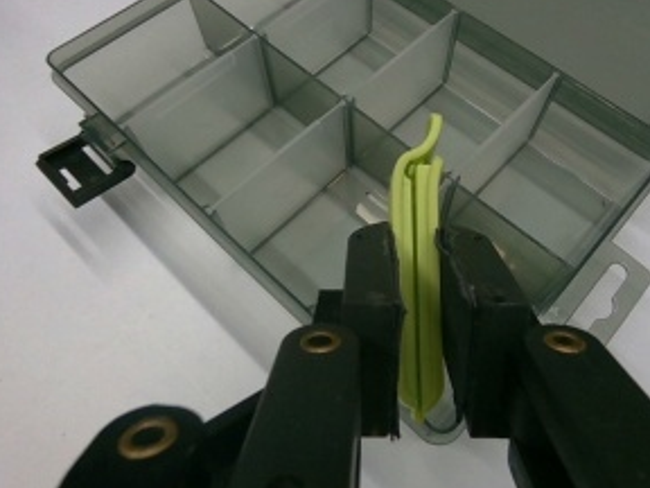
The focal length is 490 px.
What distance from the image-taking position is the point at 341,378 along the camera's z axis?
0.061 m

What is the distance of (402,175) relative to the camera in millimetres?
86

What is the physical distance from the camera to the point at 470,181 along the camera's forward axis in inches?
6.99

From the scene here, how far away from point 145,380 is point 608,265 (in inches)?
6.32

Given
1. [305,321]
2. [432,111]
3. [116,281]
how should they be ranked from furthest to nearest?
[432,111] > [116,281] > [305,321]

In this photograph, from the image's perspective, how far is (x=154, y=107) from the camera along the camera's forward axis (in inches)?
7.02

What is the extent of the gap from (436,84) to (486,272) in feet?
0.544

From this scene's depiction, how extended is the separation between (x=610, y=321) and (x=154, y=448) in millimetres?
135

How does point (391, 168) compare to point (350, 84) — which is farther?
point (350, 84)

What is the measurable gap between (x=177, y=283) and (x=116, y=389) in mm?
42

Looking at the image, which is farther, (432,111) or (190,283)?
(432,111)

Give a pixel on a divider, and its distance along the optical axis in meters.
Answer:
(506, 136), 0.173 meters

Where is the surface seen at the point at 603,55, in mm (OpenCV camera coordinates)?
(135, -91, 223)

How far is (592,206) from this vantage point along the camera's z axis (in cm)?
19.2

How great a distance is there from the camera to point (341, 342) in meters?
0.068

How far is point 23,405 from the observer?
17.9 centimetres

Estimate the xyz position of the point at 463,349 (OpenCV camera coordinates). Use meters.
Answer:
(0.021, 0.016, 0.073)

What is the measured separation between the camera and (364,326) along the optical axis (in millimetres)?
70
